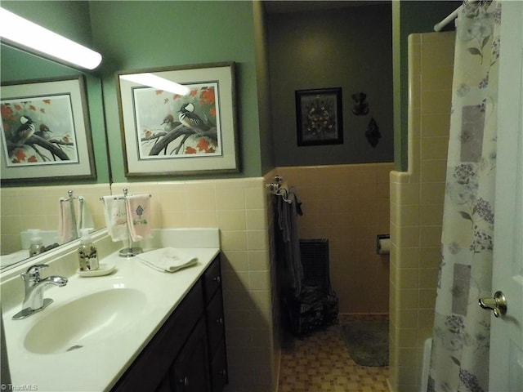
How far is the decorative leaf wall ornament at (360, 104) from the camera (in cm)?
243.6
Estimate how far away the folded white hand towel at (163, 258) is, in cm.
146.8
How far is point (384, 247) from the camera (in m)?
2.408
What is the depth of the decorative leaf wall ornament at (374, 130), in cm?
245.1
